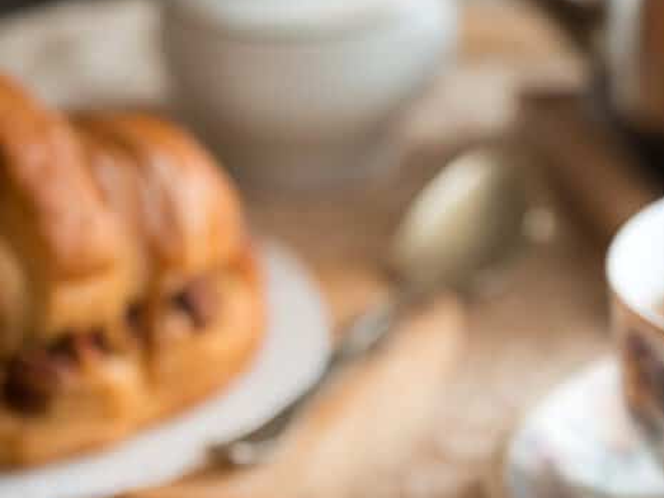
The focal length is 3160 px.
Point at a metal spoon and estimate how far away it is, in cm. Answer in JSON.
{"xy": [420, 266], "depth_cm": 83.4}
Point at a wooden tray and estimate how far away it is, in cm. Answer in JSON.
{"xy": [644, 179], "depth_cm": 85.8}
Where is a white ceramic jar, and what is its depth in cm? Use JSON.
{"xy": [302, 14], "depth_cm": 85.2}
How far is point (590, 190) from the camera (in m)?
0.85
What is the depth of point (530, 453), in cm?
74.1
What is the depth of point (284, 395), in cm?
78.3
